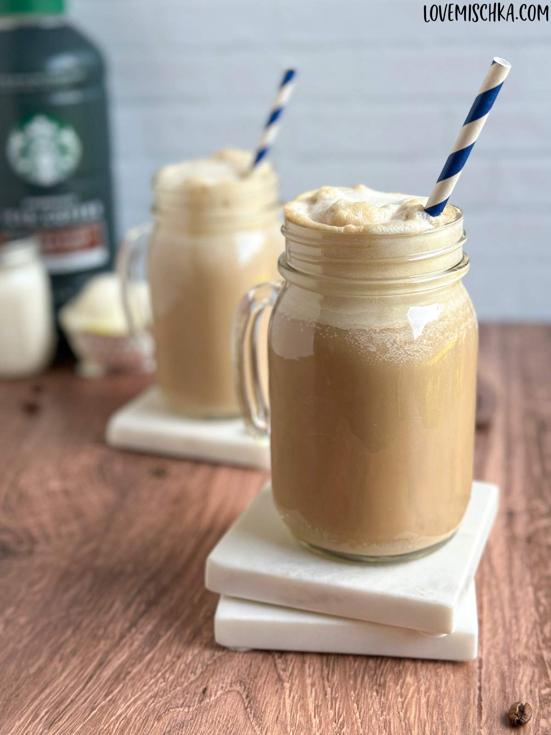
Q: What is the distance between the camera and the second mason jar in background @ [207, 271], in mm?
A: 708 mm
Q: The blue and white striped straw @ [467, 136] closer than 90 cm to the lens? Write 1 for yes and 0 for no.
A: 1
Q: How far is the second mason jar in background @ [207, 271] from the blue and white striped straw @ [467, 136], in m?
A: 0.236 m
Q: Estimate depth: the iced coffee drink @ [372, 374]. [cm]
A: 52.0 cm
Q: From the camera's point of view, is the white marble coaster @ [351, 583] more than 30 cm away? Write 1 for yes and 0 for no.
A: 1
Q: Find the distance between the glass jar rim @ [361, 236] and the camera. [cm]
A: 50.7 cm
